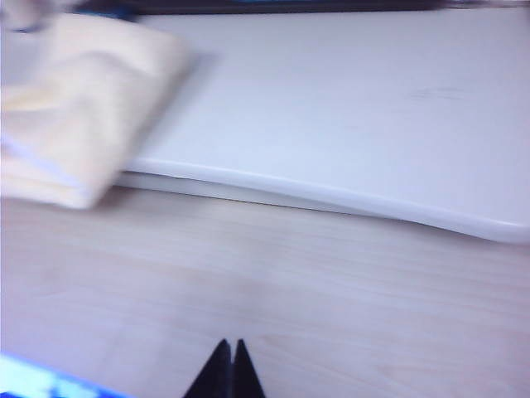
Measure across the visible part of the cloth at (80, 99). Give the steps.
Physical size ~ 19.8 cm
Endpoints: (16, 196), (132, 23)
Size in the image = sqrt((132 - 16)**2 + (196 - 23)**2) = 208 px
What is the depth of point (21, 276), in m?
0.33
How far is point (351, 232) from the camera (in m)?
0.29
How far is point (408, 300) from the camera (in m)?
0.25
